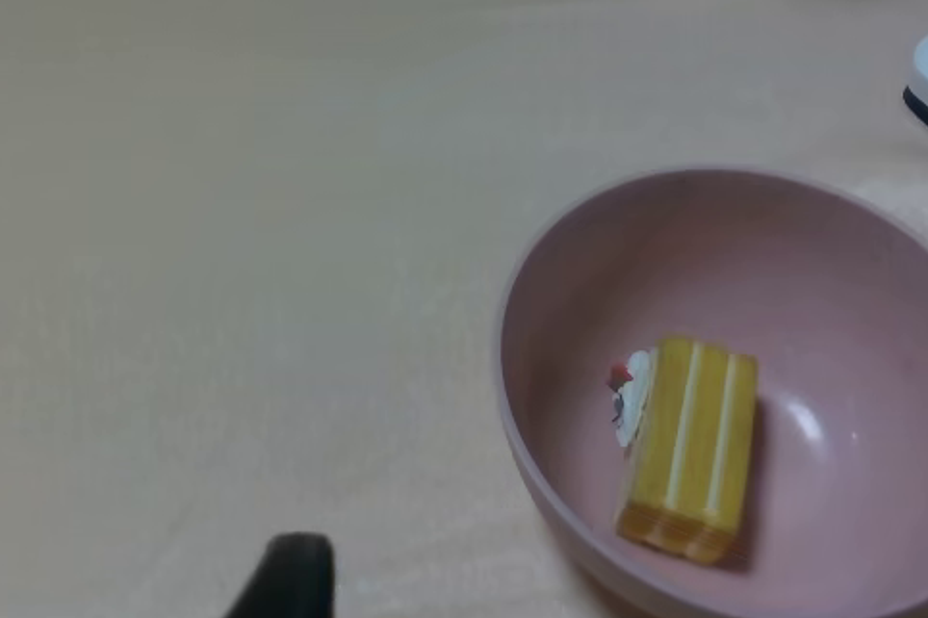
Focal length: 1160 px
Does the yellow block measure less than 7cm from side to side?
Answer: yes
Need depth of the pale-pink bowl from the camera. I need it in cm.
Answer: about 38.7cm
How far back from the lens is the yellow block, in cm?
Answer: about 37.4cm
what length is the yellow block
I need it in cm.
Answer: about 7.1cm
